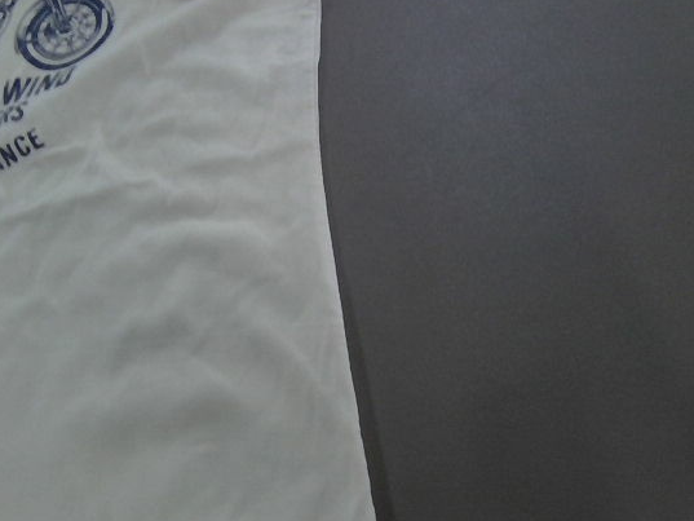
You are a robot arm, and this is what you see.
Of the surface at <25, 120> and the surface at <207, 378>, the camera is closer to the surface at <207, 378>.
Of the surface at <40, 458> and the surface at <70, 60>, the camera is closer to the surface at <40, 458>.
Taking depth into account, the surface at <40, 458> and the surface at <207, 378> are 0.066m apart.
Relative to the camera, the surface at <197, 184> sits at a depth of 0.254m.
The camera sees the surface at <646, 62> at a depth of 0.252m.
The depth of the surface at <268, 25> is 0.285m.
